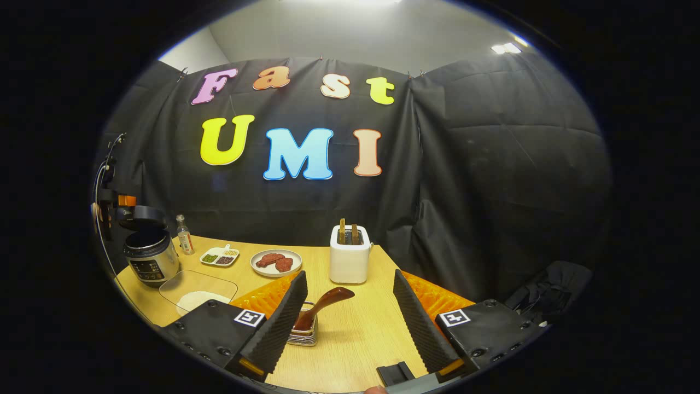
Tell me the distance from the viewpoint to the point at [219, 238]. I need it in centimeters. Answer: about 76.4 cm
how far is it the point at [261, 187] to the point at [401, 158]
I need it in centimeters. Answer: about 82.1 cm
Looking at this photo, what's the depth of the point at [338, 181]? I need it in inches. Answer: about 37.5 in
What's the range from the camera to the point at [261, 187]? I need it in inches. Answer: about 32.7 in
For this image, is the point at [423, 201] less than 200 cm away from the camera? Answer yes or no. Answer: yes
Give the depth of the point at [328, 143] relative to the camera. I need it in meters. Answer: about 0.917 m
